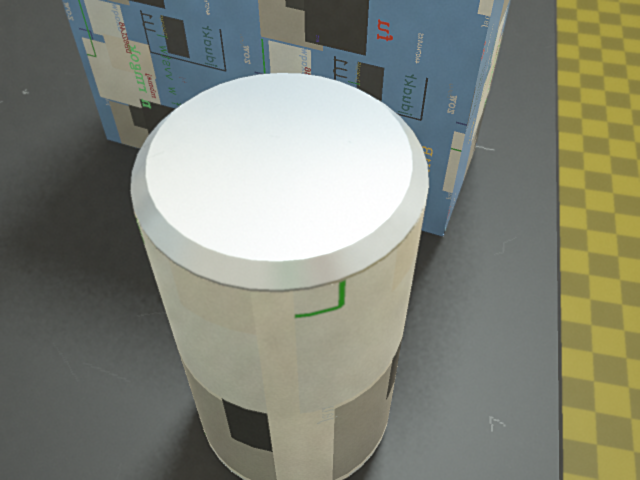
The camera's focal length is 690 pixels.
Between the spot at <376, 74> and the can at <285, 265>, what's closest to the camera? can at <285, 265>
Between the spot at <65, 278> and the spot at <597, 143>, what's closest to the camera? spot at <65, 278>
Between the spot at <98, 351> and the spot at <386, 239>, what's closest to the camera? spot at <386, 239>
Between the spot at <547, 329> and the spot at <356, 145>, what's closest to the camera? spot at <356, 145>
How far is the can at <285, 265> from the spot at <376, 74> (centimetres)? 13.0
